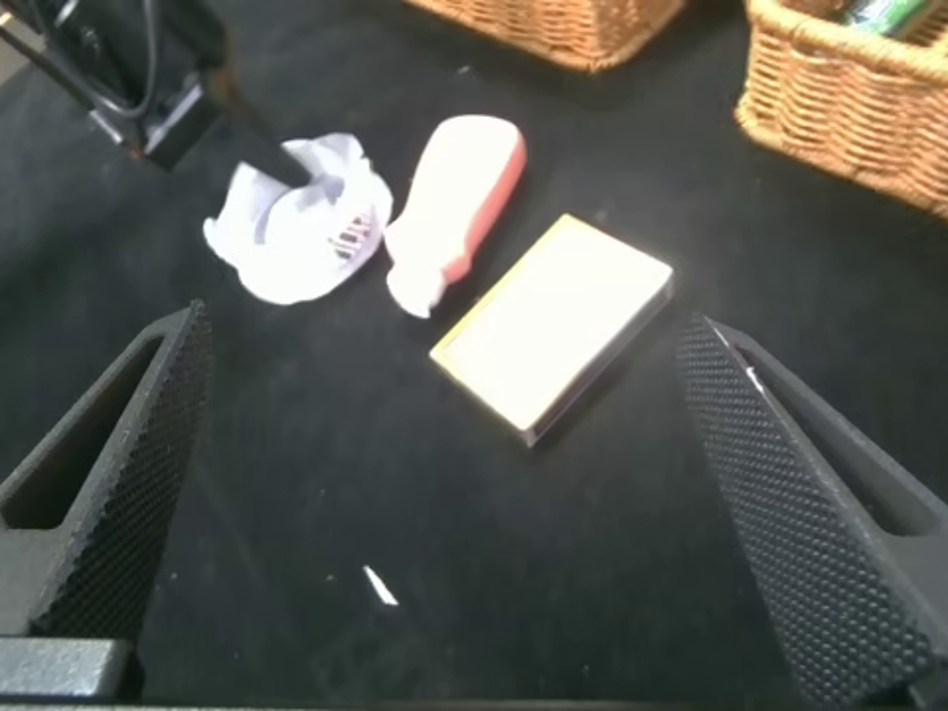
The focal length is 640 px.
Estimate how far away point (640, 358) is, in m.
0.277
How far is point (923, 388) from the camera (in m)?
0.230
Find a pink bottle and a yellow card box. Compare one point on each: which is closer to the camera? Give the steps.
Pink bottle: pixel (449, 198), depth ≈ 32.7 cm
Yellow card box: pixel (555, 315), depth ≈ 28.4 cm
Compare the depths: 28.4 < 32.7
Closer to the camera: yellow card box
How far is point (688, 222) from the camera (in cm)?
29.9
